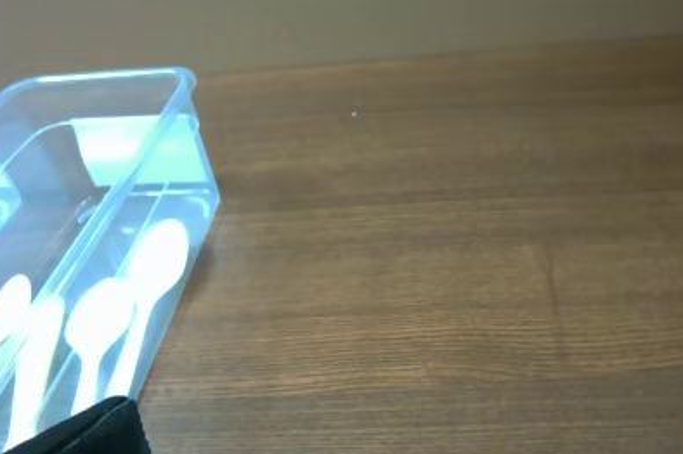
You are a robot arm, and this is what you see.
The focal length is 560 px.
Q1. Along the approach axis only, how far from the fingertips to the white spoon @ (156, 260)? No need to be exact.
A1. Still 9 inches.

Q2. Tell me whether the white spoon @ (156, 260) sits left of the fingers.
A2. Yes

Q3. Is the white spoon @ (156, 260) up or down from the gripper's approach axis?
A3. You'd move down.

